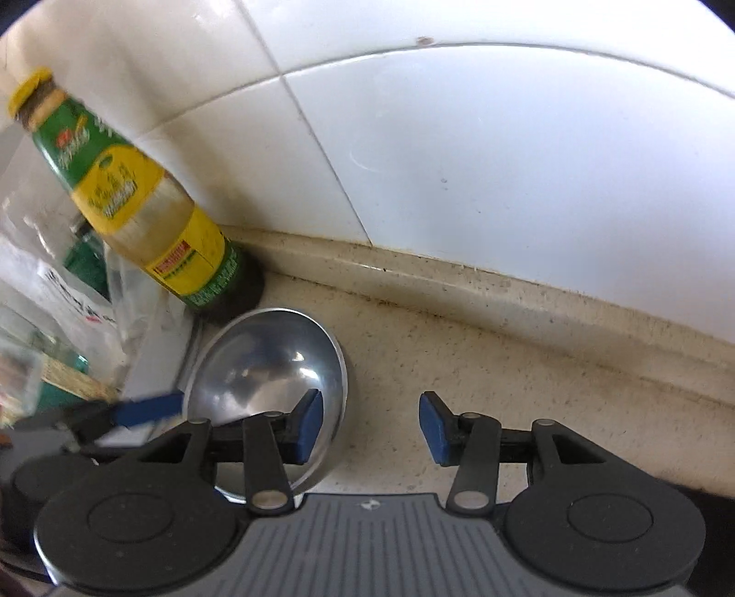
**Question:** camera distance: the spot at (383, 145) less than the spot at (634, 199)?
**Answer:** No

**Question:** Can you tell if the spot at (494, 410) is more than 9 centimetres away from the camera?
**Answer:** Yes

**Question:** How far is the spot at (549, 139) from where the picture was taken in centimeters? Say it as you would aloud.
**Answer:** Nine centimetres

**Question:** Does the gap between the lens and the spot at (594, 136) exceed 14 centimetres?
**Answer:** No

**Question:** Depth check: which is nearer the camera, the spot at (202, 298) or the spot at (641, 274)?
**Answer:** The spot at (641, 274)

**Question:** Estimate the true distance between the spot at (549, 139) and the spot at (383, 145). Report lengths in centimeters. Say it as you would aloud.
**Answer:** Seven centimetres

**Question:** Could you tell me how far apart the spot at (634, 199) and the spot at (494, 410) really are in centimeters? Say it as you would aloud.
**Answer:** Fourteen centimetres

